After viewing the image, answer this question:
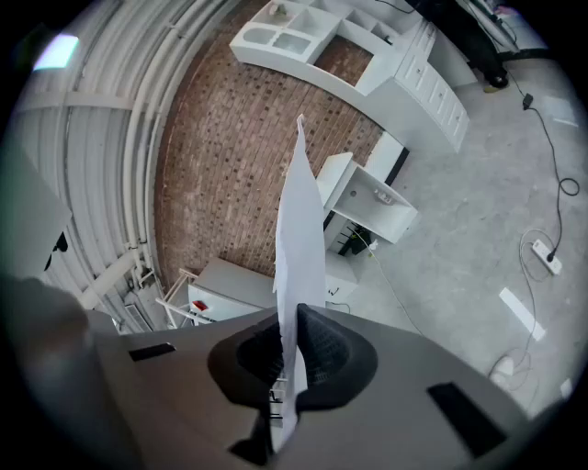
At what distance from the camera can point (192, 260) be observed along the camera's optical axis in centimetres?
192.6

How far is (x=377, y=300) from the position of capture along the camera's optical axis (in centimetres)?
106.8

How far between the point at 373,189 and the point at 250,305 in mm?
1779

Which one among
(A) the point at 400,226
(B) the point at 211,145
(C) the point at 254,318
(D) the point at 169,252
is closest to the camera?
(C) the point at 254,318

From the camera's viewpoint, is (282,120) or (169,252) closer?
(282,120)

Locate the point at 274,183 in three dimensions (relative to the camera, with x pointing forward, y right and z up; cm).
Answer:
(142.6, -23.3, 58.6)

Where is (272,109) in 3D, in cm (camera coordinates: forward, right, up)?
(107.7, -23.2, 125.9)

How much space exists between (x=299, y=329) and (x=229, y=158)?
166.3 centimetres

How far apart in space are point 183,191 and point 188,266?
126.8 cm

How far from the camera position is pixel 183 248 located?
1822mm

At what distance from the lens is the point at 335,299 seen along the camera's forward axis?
4.711ft

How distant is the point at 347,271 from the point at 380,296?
18.69 inches

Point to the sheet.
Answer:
(299, 229)

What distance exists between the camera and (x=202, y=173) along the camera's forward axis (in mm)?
1340

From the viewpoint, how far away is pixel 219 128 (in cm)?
112.9

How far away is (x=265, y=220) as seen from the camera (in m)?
1.623

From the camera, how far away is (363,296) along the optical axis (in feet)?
4.044

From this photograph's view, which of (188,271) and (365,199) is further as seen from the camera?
(188,271)
